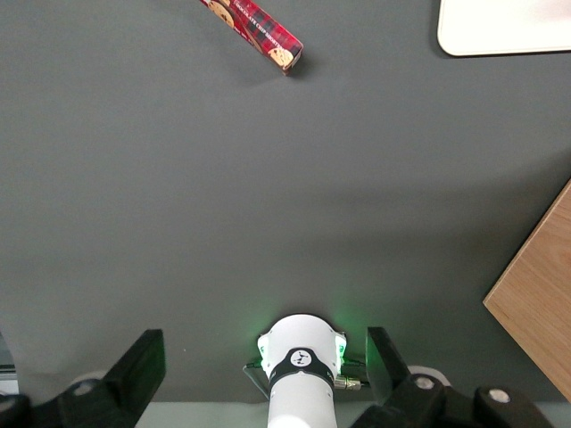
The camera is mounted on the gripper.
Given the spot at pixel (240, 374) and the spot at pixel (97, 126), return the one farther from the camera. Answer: spot at pixel (240, 374)
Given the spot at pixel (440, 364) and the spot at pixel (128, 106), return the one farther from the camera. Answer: spot at pixel (440, 364)
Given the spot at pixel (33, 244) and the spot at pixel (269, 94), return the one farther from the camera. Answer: spot at pixel (33, 244)
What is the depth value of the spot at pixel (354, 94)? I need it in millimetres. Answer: 548
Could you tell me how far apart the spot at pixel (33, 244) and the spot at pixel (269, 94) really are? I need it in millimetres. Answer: 546
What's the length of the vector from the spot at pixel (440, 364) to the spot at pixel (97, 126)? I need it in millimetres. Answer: 830
